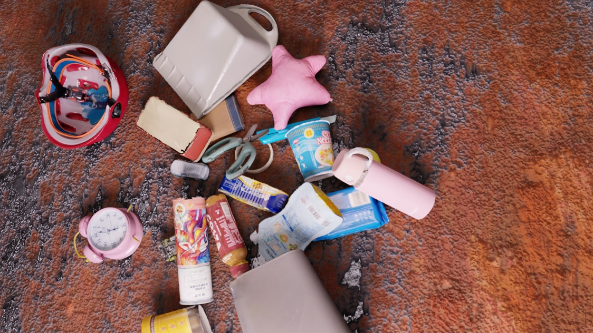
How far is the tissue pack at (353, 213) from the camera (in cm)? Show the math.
Edges: (314, 240), (389, 221)
Real size ≈ 15.7 cm
Size in the image = √((389 - 314)² + (240 - 221)²) = 77 px
Focal length ≈ 480 px
Depth = focal length × real size / size in the image = 480 × 15.7 / 77 = 97.9 cm
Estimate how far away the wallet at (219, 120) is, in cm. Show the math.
Edges: (198, 120), (237, 101)
Real size ≈ 9.8 cm
Size in the image = √((237 - 198)² + (120 - 101)²) = 43 px
Depth = focal length × real size / size in the image = 480 × 9.8 / 43 = 109.4 cm
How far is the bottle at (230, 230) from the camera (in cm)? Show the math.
Edges: (211, 195), (241, 274)
Real size ≈ 17.7 cm
Size in the image = √((241 - 211)² + (274 - 195)²) = 85 px
Depth = focal length × real size / size in the image = 480 × 17.7 / 85 = 100.0 cm
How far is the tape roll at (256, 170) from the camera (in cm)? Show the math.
Edges: (234, 156), (273, 156)
Real size ≈ 8.6 cm
Size in the image = 273 - 234 = 39 px
Depth = focal length × real size / size in the image = 480 × 8.6 / 39 = 105.8 cm
